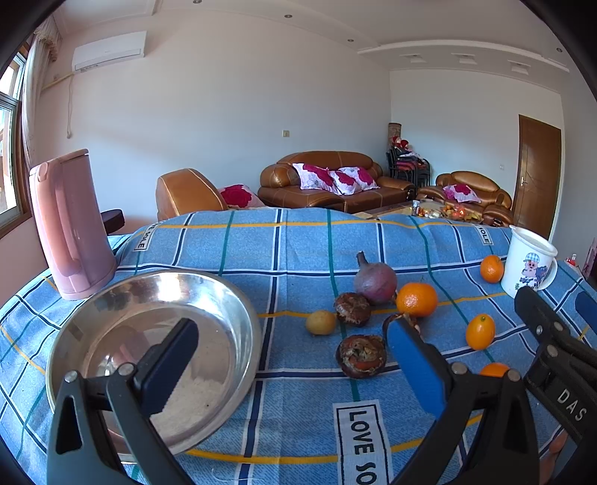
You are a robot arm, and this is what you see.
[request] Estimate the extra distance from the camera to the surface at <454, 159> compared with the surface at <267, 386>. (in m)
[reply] 2.81
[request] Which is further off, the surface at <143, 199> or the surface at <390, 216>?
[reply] surface at <143, 199>
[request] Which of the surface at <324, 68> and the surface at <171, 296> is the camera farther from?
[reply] surface at <324, 68>
